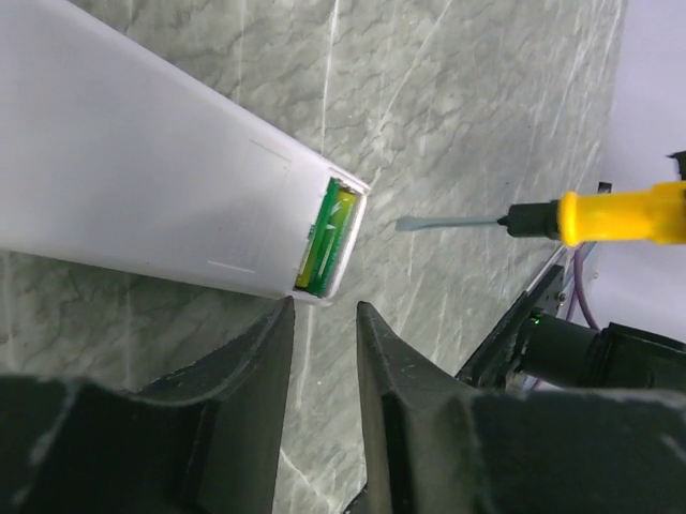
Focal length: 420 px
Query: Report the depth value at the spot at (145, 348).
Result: 13.4 cm
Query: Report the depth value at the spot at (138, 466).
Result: 4.4 cm
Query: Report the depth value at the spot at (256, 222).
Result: 13.4 cm
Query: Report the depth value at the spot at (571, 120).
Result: 38.6 cm
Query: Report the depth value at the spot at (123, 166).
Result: 10.0 cm
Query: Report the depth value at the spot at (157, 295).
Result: 13.3 cm
